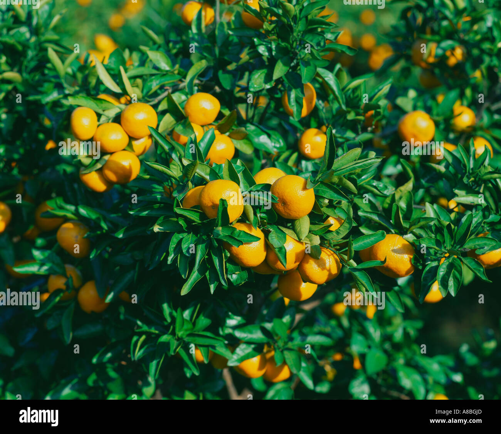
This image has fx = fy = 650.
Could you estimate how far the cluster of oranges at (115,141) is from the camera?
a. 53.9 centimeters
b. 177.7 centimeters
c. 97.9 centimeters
c

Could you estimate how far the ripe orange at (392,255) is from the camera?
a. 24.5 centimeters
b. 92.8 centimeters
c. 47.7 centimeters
b

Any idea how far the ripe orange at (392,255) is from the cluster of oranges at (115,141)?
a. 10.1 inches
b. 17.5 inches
b

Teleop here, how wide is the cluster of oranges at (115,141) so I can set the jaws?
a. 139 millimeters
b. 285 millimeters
a

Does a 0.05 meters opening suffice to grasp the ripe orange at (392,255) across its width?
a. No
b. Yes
a

